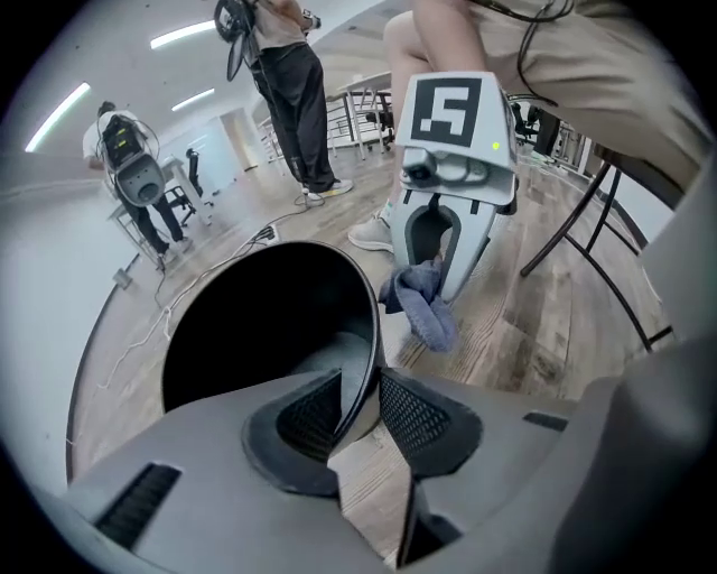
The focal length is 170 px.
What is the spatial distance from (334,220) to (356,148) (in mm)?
2234

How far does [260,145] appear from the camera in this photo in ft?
11.679

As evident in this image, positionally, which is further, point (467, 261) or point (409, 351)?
point (409, 351)

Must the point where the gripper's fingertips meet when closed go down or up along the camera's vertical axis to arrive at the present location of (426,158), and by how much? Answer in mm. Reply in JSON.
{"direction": "up", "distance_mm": 154}

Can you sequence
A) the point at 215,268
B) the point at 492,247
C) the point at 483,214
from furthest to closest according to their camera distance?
the point at 215,268, the point at 492,247, the point at 483,214

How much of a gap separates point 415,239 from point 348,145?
3.081 metres

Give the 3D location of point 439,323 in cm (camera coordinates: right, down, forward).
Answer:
(6.4, 2.9, 12.6)

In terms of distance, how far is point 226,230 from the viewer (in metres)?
1.053

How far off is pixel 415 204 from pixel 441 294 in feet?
0.303

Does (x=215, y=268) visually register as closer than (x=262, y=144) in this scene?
Yes

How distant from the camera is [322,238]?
0.668 m

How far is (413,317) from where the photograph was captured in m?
0.132

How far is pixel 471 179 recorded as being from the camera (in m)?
0.104

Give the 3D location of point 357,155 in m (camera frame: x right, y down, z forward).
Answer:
(-0.018, -1.566, 1.713)

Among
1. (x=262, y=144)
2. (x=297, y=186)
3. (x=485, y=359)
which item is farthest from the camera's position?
(x=262, y=144)

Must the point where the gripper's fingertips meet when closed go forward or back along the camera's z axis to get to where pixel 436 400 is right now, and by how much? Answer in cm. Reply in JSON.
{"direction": "back", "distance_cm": 4.6}

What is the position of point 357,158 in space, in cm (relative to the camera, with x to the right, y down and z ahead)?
(-1.7, -139.8, 158.4)

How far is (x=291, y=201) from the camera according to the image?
106.7cm

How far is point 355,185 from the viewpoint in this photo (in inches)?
39.41

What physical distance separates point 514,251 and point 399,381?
62.1 centimetres

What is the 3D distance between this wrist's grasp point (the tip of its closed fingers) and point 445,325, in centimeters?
6.8

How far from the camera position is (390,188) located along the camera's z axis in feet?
2.839

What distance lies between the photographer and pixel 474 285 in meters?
0.394

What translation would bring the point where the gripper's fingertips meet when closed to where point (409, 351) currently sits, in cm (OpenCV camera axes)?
(9.5, 8.1, 22.0)

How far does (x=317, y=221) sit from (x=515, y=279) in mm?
810

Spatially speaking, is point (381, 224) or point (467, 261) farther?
point (381, 224)

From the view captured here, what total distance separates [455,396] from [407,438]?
0.044 meters
